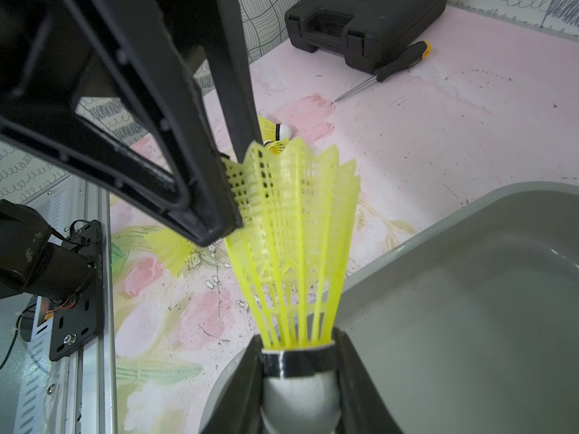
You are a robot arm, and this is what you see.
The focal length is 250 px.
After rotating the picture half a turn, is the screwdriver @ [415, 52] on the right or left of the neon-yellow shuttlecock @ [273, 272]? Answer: left
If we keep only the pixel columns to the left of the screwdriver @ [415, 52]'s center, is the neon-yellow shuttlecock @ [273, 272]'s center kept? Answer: yes
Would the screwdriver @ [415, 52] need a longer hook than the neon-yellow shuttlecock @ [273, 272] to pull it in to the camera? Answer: yes
